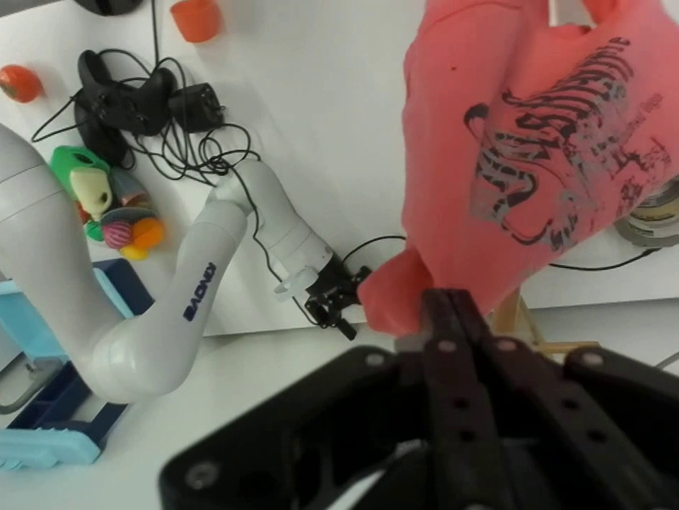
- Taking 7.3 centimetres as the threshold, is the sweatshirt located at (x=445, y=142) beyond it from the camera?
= yes
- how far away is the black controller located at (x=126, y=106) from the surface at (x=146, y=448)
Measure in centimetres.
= 57.6
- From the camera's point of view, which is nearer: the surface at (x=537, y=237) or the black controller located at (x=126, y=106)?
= surface at (x=537, y=237)
